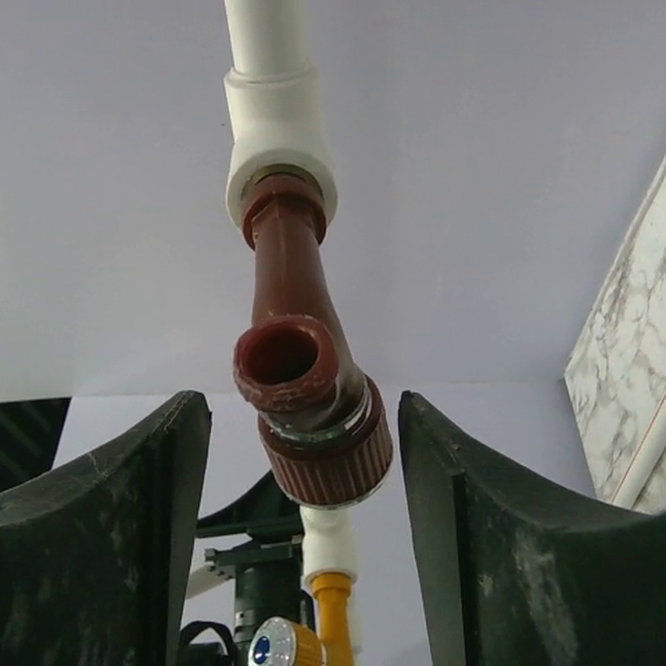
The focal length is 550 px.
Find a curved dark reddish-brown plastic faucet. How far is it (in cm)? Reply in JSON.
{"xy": [326, 440], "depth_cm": 12.2}
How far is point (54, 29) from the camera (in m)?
0.50
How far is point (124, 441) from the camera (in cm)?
10.8
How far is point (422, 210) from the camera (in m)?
0.68
